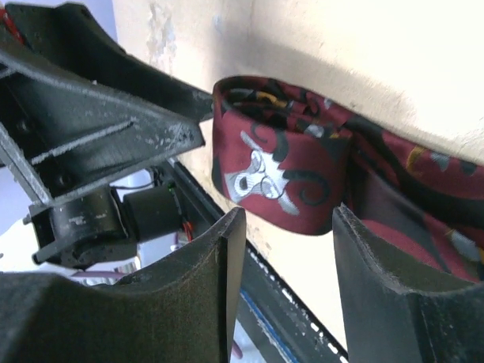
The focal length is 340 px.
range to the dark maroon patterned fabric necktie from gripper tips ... 2.6 cm
